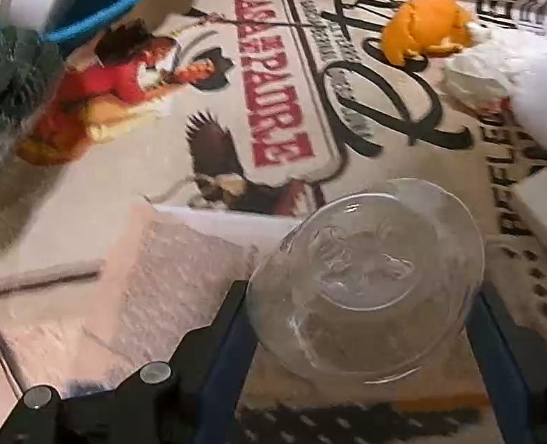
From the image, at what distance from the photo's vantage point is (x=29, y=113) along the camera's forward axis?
0.227 metres

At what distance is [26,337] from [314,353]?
0.175m

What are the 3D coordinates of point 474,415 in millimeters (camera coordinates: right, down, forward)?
(84, 89, 161)

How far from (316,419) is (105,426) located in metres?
0.118

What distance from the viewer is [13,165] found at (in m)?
0.270

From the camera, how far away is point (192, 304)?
0.681ft

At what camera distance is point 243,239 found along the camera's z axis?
0.225 meters

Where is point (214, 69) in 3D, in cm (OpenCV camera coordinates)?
(-4.8, -11.4, 31.1)

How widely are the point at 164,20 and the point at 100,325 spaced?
28.7 cm

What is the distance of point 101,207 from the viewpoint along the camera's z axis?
245 millimetres

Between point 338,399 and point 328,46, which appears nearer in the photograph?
point 338,399

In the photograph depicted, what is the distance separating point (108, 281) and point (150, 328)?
0.038 m

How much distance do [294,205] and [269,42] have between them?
0.165m

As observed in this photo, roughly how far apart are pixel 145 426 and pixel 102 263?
17.1 cm

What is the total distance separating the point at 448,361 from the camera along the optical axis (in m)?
0.177

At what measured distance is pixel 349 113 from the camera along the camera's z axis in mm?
273

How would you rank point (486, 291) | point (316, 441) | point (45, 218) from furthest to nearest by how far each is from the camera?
point (45, 218) → point (316, 441) → point (486, 291)

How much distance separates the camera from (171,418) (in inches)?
3.03

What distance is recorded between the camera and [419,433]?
0.161m

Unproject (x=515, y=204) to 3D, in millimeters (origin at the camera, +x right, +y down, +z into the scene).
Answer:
(134, -8, 212)

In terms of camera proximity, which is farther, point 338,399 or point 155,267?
point 155,267

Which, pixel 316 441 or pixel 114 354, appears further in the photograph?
pixel 114 354

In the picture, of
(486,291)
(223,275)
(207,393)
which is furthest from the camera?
(223,275)
